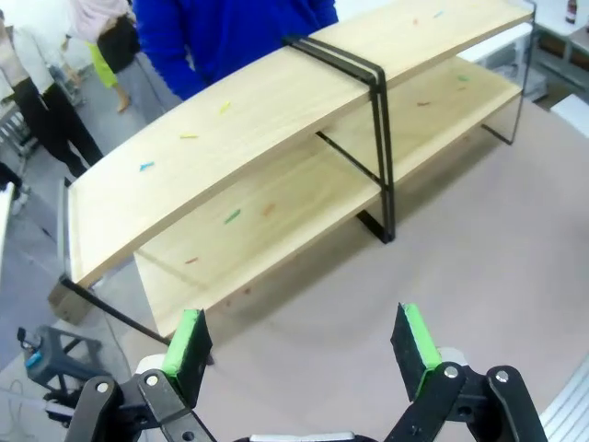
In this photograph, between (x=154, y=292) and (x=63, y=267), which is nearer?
(x=63, y=267)

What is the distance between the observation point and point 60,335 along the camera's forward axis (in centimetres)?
138.8

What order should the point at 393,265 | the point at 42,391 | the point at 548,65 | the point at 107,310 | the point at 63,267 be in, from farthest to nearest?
1. the point at 548,65
2. the point at 42,391
3. the point at 393,265
4. the point at 107,310
5. the point at 63,267

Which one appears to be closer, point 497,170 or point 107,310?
point 107,310

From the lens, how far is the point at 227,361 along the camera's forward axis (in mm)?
569

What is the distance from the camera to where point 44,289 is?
6.235 feet

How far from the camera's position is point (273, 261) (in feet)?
1.56

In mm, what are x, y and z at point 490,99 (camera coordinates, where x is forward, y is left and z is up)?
(542, -380, 245)

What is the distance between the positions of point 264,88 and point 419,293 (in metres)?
0.42

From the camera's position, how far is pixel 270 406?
19.97 inches

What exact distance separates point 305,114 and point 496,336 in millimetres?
466

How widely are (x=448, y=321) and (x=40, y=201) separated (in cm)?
338.5

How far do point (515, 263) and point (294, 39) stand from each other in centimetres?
54.3

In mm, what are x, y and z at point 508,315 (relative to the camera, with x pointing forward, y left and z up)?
(482, -369, -154)

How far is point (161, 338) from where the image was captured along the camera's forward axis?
439mm

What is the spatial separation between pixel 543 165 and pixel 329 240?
536 mm

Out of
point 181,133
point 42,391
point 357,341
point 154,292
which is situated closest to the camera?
point 181,133

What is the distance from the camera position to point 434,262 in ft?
1.88

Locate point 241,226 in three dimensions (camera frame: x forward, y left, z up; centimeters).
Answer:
(52.4, 8.4, -0.2)

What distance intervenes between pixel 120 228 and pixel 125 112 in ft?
10.64

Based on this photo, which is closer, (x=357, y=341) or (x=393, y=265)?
(x=357, y=341)

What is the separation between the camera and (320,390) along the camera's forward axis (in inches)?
19.83

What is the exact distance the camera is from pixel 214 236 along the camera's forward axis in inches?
20.75
